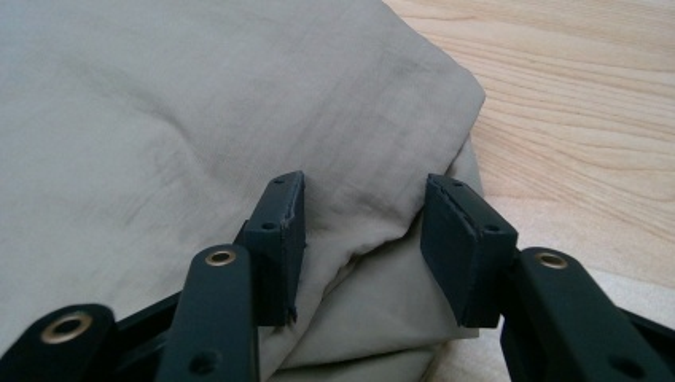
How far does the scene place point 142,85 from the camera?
15.3 centimetres

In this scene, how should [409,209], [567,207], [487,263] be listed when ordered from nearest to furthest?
[487,263]
[409,209]
[567,207]

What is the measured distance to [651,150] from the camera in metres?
0.130

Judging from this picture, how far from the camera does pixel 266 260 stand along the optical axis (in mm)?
74

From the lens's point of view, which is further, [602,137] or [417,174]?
[602,137]

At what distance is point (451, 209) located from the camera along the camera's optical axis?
0.268 feet

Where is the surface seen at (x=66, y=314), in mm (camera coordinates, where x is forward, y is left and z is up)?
(58, 46, -21)

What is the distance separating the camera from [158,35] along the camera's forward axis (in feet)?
0.548

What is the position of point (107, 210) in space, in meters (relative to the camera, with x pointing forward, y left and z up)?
(0.120, 0.080, -0.007)

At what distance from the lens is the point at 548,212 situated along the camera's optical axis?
0.121 meters

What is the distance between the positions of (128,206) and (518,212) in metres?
0.137

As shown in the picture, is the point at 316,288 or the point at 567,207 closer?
the point at 316,288

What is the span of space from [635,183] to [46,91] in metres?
0.255

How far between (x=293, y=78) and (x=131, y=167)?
0.229ft

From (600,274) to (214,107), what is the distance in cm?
14.3

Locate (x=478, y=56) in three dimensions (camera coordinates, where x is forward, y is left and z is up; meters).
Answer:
(0.167, -0.069, 0.065)

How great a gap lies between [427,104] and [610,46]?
4.48 inches

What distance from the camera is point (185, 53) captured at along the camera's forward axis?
0.518 feet

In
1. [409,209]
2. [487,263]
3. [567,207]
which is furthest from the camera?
[567,207]

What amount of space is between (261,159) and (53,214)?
0.080m

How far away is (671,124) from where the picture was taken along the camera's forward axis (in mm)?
135

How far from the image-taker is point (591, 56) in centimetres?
15.9
